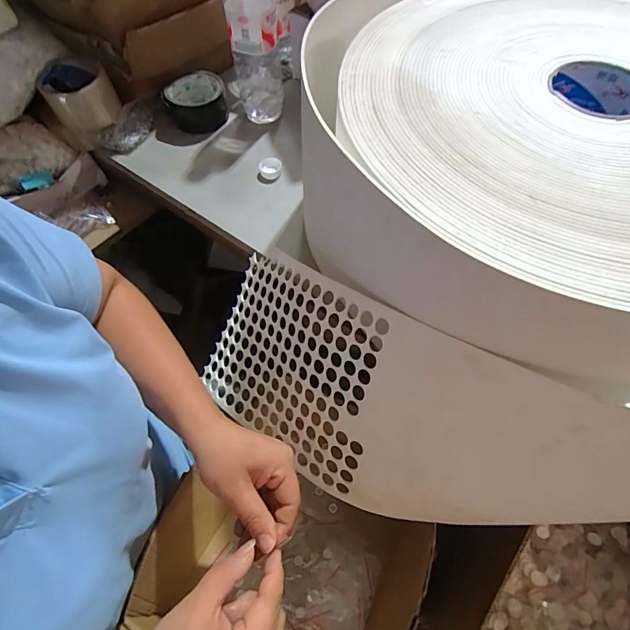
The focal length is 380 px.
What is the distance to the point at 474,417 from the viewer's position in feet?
1.00

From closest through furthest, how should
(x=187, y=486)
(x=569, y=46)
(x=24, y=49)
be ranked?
(x=569, y=46)
(x=187, y=486)
(x=24, y=49)

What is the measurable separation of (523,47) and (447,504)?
419mm

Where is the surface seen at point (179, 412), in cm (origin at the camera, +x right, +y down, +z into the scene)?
(-12.0, 8.6, 34.0)

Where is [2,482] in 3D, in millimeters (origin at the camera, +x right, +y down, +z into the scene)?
(-180, 96, 221)

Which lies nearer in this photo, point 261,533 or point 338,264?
point 261,533

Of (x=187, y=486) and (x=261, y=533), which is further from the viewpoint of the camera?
(x=187, y=486)

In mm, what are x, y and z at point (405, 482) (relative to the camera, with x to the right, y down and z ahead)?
(82, 152, 348)

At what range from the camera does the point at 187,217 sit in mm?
566

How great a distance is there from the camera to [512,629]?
45.5 centimetres

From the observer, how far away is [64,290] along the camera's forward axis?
0.31m

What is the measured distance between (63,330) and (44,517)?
121mm

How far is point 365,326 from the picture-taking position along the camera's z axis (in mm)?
348

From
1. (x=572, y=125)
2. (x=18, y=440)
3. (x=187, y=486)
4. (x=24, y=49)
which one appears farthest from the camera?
(x=24, y=49)

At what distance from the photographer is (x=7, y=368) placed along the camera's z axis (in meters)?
0.23

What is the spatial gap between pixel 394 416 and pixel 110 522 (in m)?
0.24

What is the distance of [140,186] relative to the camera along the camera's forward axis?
2.035 feet

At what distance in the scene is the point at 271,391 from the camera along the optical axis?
1.434 feet

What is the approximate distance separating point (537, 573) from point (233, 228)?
1.910 feet

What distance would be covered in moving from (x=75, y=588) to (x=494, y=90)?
47.4 cm

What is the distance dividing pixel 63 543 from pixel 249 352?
0.25 m

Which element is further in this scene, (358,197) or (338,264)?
(338,264)

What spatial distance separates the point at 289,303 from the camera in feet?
1.36
